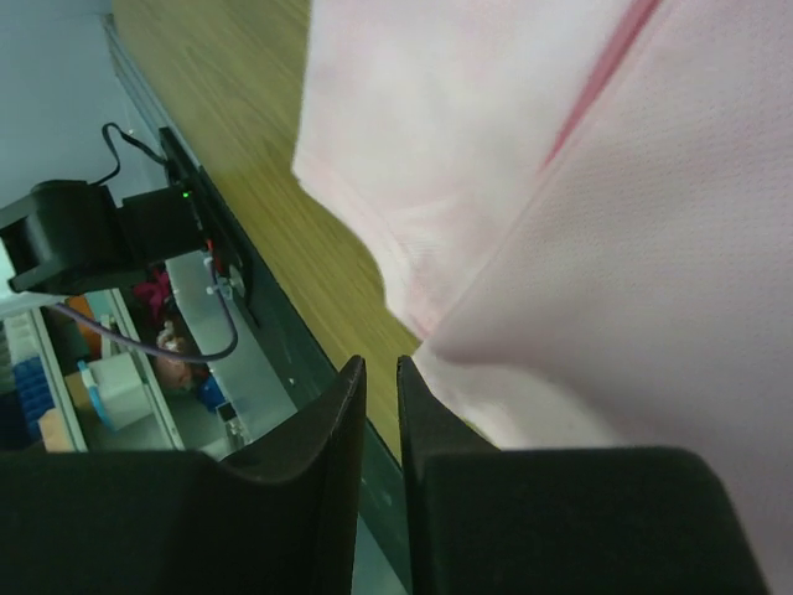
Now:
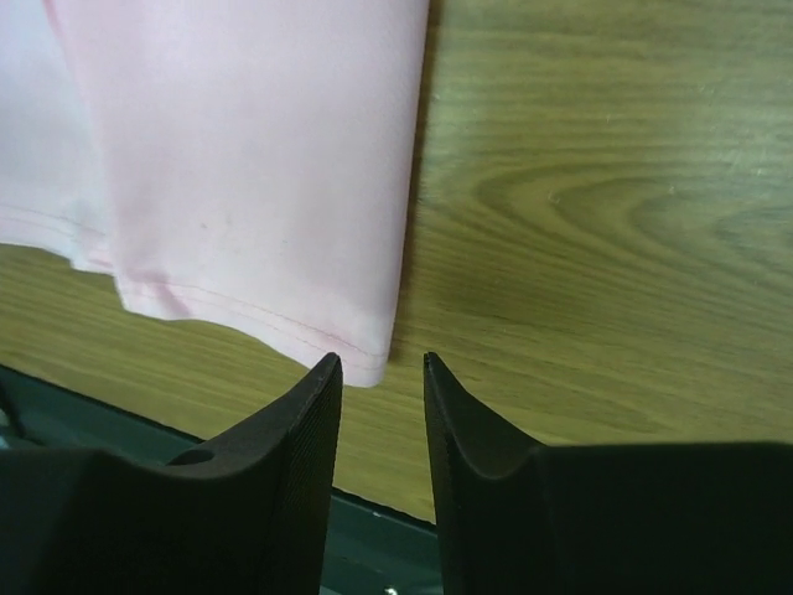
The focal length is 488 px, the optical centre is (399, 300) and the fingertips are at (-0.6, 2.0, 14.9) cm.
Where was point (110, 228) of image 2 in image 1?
[449, 308]
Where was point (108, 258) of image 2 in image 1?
[428, 327]
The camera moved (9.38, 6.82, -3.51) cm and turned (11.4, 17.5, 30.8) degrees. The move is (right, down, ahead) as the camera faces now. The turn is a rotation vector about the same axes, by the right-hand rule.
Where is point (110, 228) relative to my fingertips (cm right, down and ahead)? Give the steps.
Match in image 1: (449, 308)
Lens distortion: small
Corrected for the turn = (449, 308) rotated by (-11.4, -17.5, -30.8) degrees = (328, 416)
Disparity in x = 328 − 110 = 218 px
Pixels from centre = 328 − 399 = -71 px
Depth = (focal length × move right − pixels from centre × move ahead) ÷ disparity = (488 × 9.38 − (-71) × (-3.51)) ÷ 218 = (4577.44 − 249.21) ÷ 218 = 4328.23 ÷ 218 = 19.9 cm
Right of the camera = (x − centre x) × depth ÷ focal length = (110 − 399) × 19.9 ÷ 488 = -11.8 cm
Down from the camera = (y − centre y) × depth ÷ focal length = (228 − 300) × 19.9 ÷ 488 = -2.9 cm
Offset = (right, down, depth) − fingertips = (-11.8, -2.9, 19.9) − (-0.6, 2.0, 14.9) = (-11.2, -4.9, 5.0) cm
Between the fingers? no
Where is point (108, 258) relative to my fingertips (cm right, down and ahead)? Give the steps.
Match in image 1: (428, 327)
Lens distortion: small
Corrected for the turn = (428, 327) rotated by (-11.4, -17.5, -30.8) degrees = (319, 445)
Disparity in x = 319 − 108 = 211 px
Pixels from centre = 319 − 399 = -80 px
Depth = (focal length × move right − pixels from centre × move ahead) ÷ disparity = (488 × 9.38 − (-80) × (-3.51)) ÷ 211 = (4577.44 − 280.8) ÷ 211 = 4296.64 ÷ 211 = 20.4 cm
Right of the camera = (x − centre x) × depth ÷ focal length = (108 − 399) × 20.4 ÷ 488 = -12.2 cm
Down from the camera = (y − centre y) × depth ÷ focal length = (258 − 300) × 20.4 ÷ 488 = -1.8 cm
Offset = (right, down, depth) − fingertips = (-12.2, -1.8, 20.4) − (-0.6, 2.0, 14.9) = (-11.6, -3.8, 5.5) cm
Between the fingers? no
